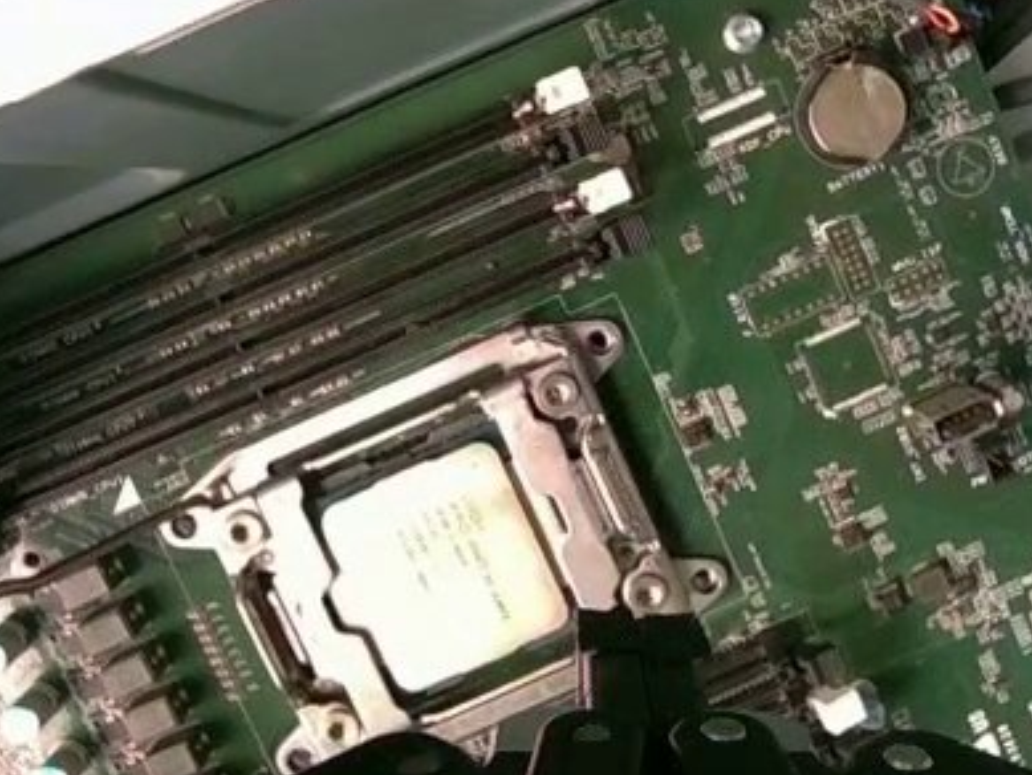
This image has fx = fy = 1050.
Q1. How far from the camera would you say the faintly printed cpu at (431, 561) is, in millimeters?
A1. I'd say 211 millimeters.

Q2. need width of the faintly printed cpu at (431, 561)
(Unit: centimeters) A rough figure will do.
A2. Best guess: 4 centimeters.

